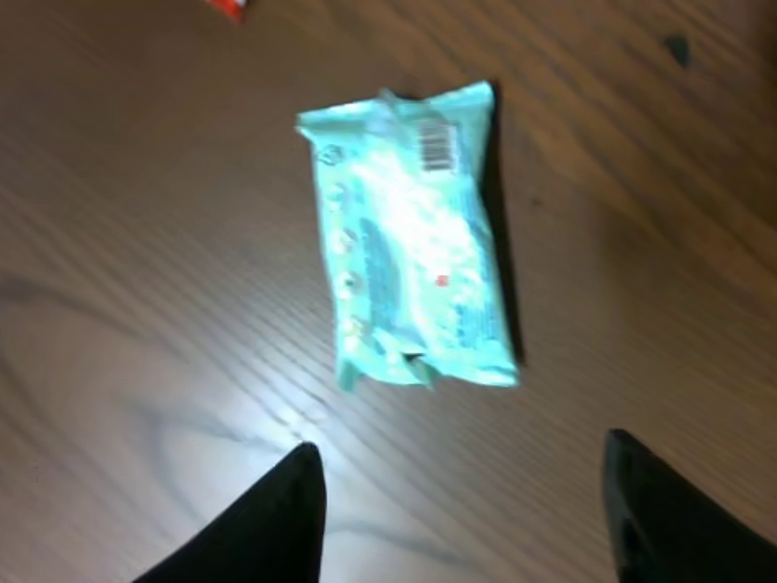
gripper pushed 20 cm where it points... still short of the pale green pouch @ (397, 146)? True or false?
False.
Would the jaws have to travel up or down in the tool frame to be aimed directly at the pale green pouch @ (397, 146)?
Up.
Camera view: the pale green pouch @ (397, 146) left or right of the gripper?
Left.
